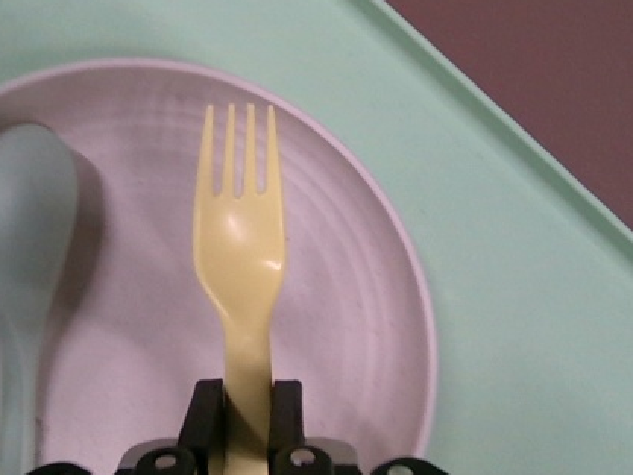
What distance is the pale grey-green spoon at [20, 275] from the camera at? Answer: About 183mm.
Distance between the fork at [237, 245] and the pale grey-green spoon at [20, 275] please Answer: ~76mm
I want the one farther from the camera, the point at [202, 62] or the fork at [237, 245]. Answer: It's the point at [202, 62].
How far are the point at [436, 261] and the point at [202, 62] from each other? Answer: Close to 114mm.
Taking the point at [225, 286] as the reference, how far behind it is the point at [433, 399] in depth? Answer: About 39mm.
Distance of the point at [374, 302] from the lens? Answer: Roughly 216mm from the viewpoint.
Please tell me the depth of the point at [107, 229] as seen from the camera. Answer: Its depth is about 204mm.
